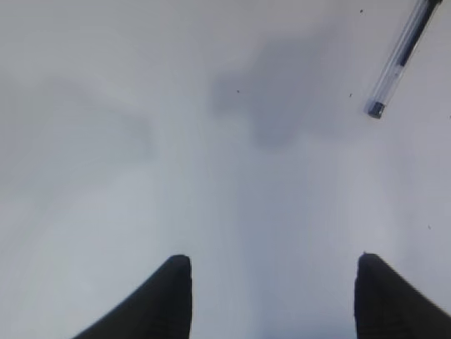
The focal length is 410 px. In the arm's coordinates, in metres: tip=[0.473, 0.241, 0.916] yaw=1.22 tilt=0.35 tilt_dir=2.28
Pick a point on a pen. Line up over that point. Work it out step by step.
Pen: pixel (427, 5)
Going straight down, the gripper lands at: (231, 212)
Error right in the picture ~ 0.126 m
Error up in the picture ~ 0.133 m
Picture right, in the arm's axes = (cos(yaw), sin(yaw)) = (cos(1.22), sin(1.22)) = (0.344, 0.939)
Picture up, in the arm's axes = (-sin(yaw), cos(yaw)) = (-0.939, 0.344)
Move = error right * picture right + error up * picture up = 0.126 * (0.344, 0.939) + 0.133 * (-0.939, 0.344) = (-0.082, 0.164) m
Target = tip + move = (0.473, 0.241) + (-0.082, 0.164) = (0.391, 0.405) m
Length of the move = sqrt((-0.082)**2 + 0.164**2) = 0.183 m
Lined up before moving (within 0.02 m)? 0.183 >= 0.02, so no
